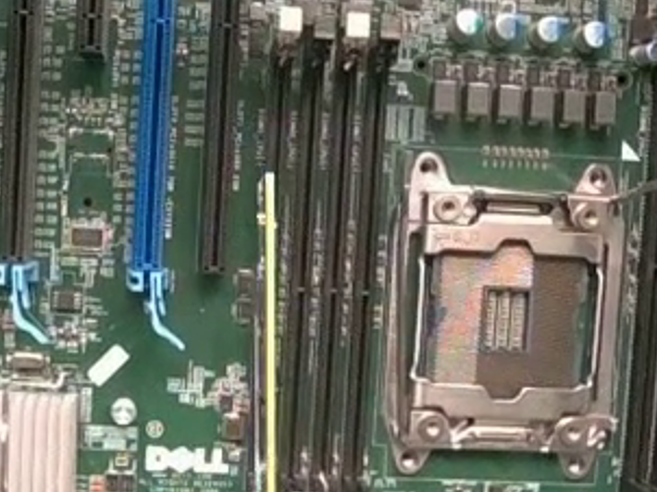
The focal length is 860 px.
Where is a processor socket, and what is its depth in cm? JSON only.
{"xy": [505, 290], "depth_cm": 27.6}
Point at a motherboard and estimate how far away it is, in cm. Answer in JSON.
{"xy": [301, 118], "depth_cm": 26.9}
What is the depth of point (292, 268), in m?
0.271
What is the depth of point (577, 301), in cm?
27.7
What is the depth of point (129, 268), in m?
0.264
